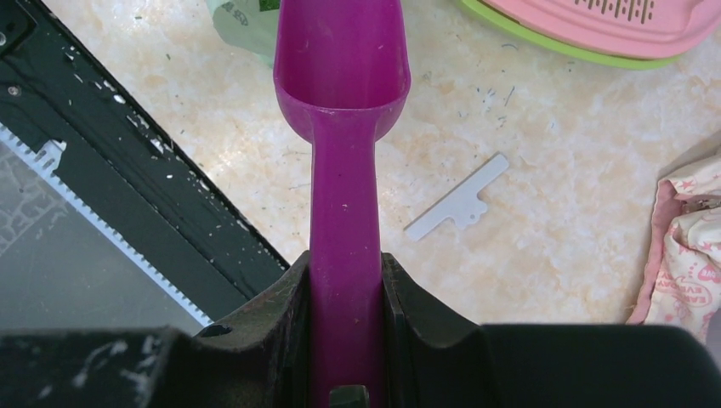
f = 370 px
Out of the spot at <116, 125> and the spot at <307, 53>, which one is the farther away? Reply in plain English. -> the spot at <116, 125>
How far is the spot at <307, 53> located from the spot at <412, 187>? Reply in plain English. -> About 28.7 centimeters, straight-line.
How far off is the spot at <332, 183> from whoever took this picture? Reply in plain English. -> About 12.1 centimeters.
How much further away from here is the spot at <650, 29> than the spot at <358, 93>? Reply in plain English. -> About 14.9 centimeters.
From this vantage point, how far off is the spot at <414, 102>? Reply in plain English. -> Around 42.1 centimeters.
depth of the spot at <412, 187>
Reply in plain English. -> The spot at <412, 187> sits about 44.5 centimeters away.
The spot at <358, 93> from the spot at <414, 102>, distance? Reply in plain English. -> Approximately 26.2 centimeters.
